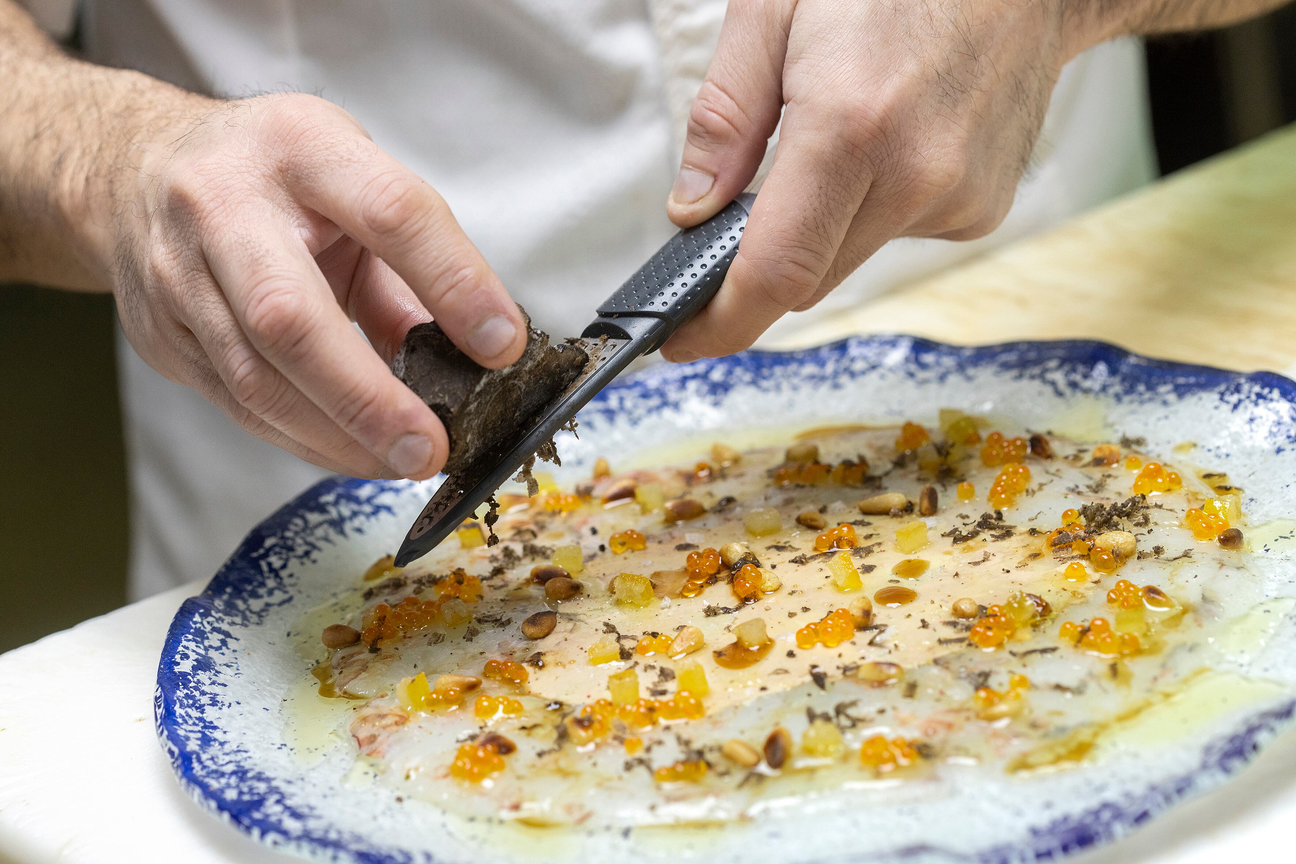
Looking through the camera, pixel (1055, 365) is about eighteen inches away.
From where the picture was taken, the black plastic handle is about sixteen inches away.
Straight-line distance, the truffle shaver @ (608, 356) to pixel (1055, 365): six inches.
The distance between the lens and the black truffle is fourteen inches.
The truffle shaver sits fifteen inches from the camera.
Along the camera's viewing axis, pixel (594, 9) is twenty inches out.
